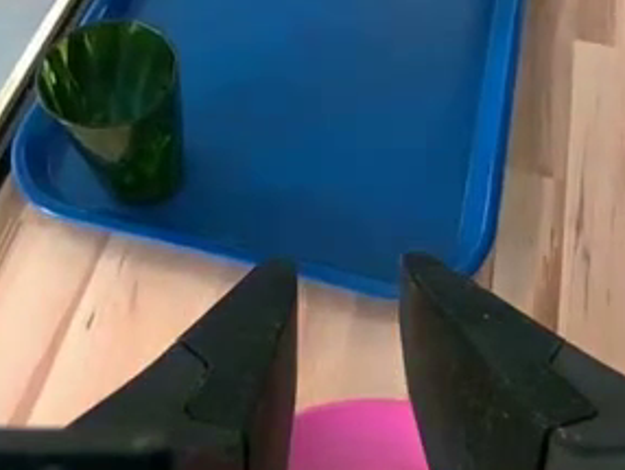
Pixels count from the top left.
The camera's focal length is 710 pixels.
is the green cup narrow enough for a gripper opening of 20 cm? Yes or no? yes
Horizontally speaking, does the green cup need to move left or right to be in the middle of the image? right
